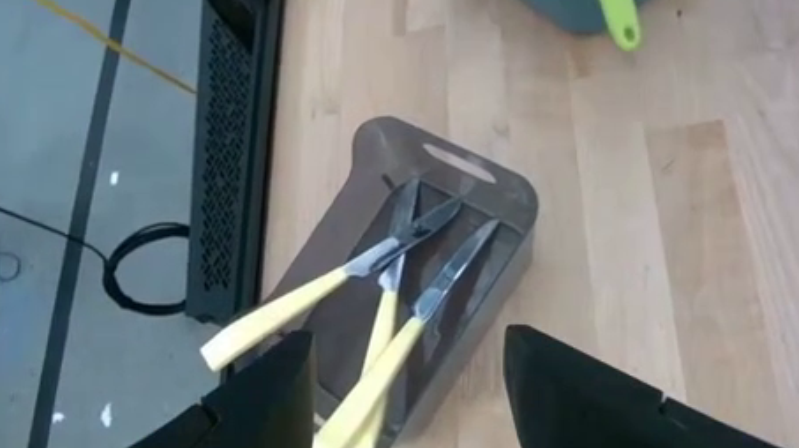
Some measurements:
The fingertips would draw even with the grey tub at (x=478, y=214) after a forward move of 310mm.
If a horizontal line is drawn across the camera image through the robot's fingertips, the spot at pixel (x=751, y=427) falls below it.
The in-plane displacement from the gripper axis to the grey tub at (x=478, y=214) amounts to 82mm right and 66mm down.
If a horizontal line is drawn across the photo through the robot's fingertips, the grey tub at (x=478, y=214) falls above it.
